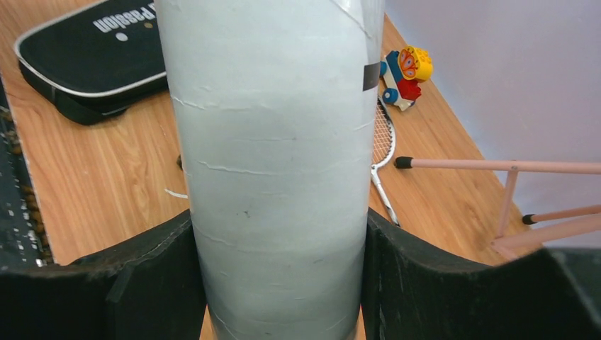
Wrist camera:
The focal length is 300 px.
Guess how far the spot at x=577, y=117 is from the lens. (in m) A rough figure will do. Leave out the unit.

0.52

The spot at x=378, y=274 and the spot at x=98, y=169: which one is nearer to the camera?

spot at x=378, y=274

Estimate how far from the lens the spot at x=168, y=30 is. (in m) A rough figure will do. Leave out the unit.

0.07

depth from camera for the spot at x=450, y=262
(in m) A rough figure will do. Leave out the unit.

0.07

